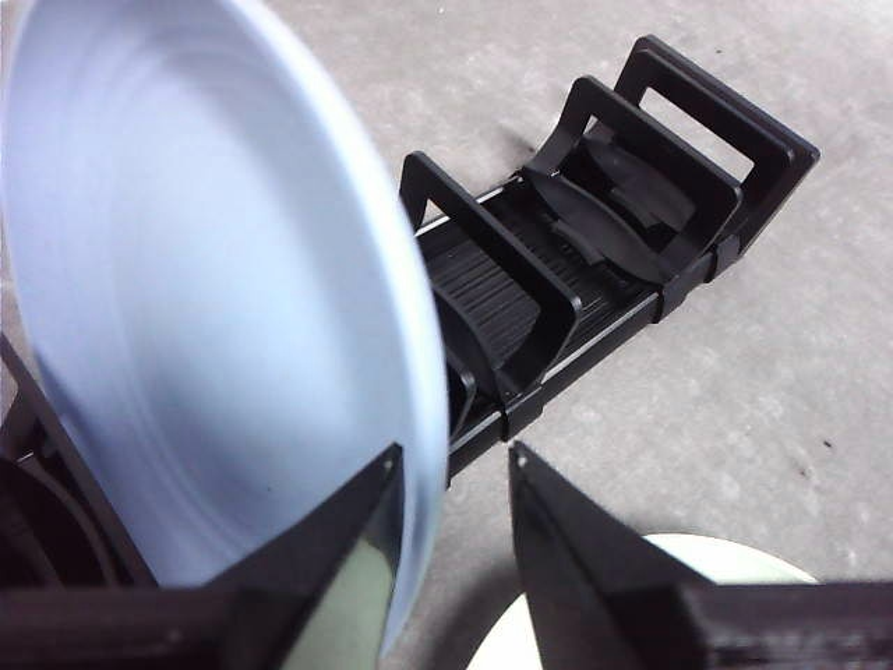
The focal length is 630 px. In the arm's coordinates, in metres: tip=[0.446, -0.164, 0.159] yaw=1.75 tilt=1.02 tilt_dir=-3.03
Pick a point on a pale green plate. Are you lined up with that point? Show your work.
Pale green plate: at (712, 552)
Where the gripper would land if lowered straight down: (415, 628)
Error right in the picture ~ 0.114 m
Error up in the picture ~ 0.026 m
Picture right, in the arm's axes = (cos(yaw), sin(yaw)) = (cos(1.75), sin(1.75)) = (-0.178, 0.984)
Picture up, in the arm's axes = (-sin(yaw), cos(yaw)) = (-0.984, -0.178)
Move = error right * picture right + error up * picture up = 0.114 * (-0.178, 0.984) + 0.026 * (-0.984, -0.178) = (-0.046, 0.108) m
Goal = tip + move = (0.446, -0.164) + (-0.046, 0.108) = (0.400, -0.056) m
Length of the move = sqrt((-0.046)**2 + 0.108**2) = 0.117 m
Lined up (within 0.02 m)? 0.117 >= 0.02, so no
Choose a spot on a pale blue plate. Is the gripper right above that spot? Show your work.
Pale blue plate: at (183, 278)
Where the gripper would land if lowered straight down: (415, 628)
Error right in the picture ~ -0.081 m
Error up in the picture ~ 0.075 m
Picture right, in the arm's axes = (cos(yaw), sin(yaw)) = (cos(1.75), sin(1.75)) = (-0.178, 0.984)
Picture up, in the arm's axes = (-sin(yaw), cos(yaw)) = (-0.984, -0.178)
Move = error right * picture right + error up * picture up = -0.081 * (-0.178, 0.984) + 0.075 * (-0.984, -0.178) = (-0.059, -0.093) m
Goal = tip + move = (0.446, -0.164) + (-0.059, -0.093) = (0.387, -0.257) m
Length of the move = sqrt((-0.059)**2 + (-0.093)**2) = 0.110 m
Lined up (within 0.02 m)? 0.110 >= 0.02, so no
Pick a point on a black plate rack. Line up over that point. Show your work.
Black plate rack: at (629, 183)
Where the gripper would land if lowered straight down: (415, 628)
Error right in the picture ~ 0.109 m
Error up in the picture ~ 0.226 m
Picture right, in the arm's axes = (cos(yaw), sin(yaw)) = (cos(1.75), sin(1.75)) = (-0.178, 0.984)
Picture up, in the arm's axes = (-sin(yaw), cos(yaw)) = (-0.984, -0.178)
Move = error right * picture right + error up * picture up = 0.109 * (-0.178, 0.984) + 0.226 * (-0.984, -0.178) = (-0.242, 0.067) m
Goal = tip + move = (0.446, -0.164) + (-0.242, 0.067) = (0.204, -0.097) m
Length of the move = sqrt((-0.242)**2 + 0.067**2) = 0.251 m
Lined up before moving (within 0.02 m)? 0.251 >= 0.02, so no
